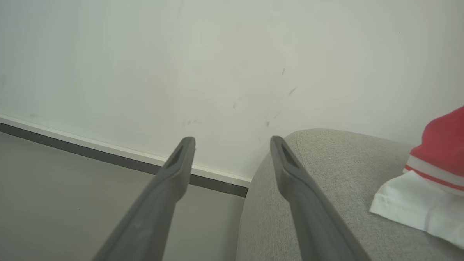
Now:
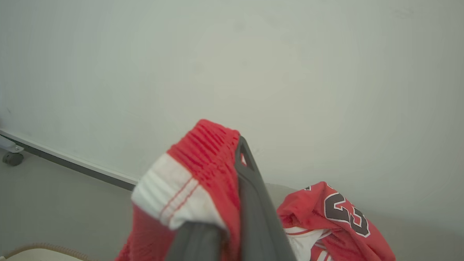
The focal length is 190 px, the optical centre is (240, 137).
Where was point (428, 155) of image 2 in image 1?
out of view
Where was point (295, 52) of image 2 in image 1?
out of view
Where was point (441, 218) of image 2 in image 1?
out of view
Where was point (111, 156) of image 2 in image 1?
[70, 108]
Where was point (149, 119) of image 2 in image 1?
[117, 42]
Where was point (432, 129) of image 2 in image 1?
out of view
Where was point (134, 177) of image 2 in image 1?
[106, 137]
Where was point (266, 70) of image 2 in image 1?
out of view
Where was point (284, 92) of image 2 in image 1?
out of view
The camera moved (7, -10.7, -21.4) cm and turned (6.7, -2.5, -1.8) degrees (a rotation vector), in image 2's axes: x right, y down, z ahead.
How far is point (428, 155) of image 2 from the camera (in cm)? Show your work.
In image 1: out of view, so can't triangulate
Estimated depth ≈ 54.3 cm
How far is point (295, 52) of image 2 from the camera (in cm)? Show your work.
In image 1: out of view, so can't triangulate
Estimated depth ≈ 51.5 cm
